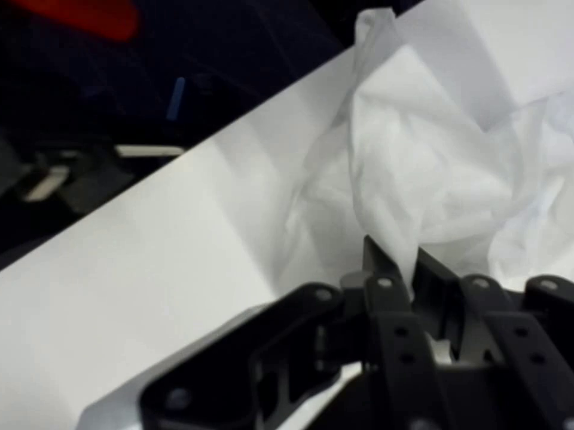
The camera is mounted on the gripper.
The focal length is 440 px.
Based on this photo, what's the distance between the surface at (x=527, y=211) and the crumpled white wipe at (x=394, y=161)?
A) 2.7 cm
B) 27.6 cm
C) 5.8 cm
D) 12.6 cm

C

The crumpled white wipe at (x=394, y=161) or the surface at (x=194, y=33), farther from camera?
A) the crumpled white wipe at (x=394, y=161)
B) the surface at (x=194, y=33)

B

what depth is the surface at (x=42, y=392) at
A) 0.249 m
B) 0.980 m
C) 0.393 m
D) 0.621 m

A

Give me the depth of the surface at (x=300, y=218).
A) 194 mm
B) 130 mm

A

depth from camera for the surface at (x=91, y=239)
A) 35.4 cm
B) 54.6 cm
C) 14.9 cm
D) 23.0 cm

D

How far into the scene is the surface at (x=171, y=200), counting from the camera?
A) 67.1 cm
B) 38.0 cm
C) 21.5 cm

C

